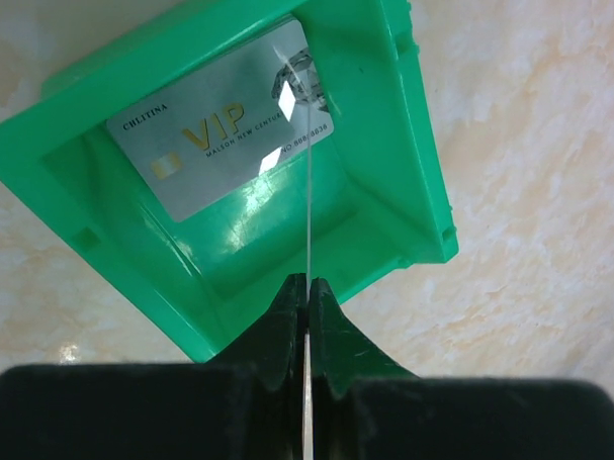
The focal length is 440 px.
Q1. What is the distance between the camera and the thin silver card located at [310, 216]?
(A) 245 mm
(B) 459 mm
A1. A

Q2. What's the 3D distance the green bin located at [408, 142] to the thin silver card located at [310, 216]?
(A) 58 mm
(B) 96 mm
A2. B

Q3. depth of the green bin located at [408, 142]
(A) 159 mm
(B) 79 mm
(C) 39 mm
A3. A

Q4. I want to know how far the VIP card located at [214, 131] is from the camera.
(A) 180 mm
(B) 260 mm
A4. A

